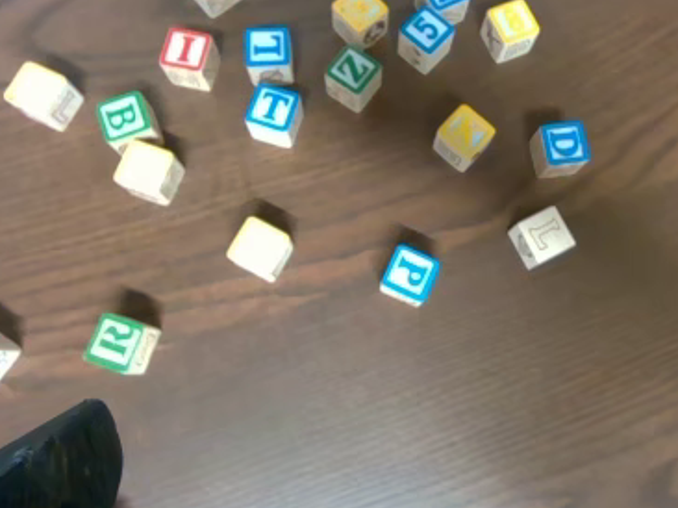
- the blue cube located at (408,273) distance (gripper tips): 29 centimetres.
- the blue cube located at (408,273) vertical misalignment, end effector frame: 12 centimetres down.
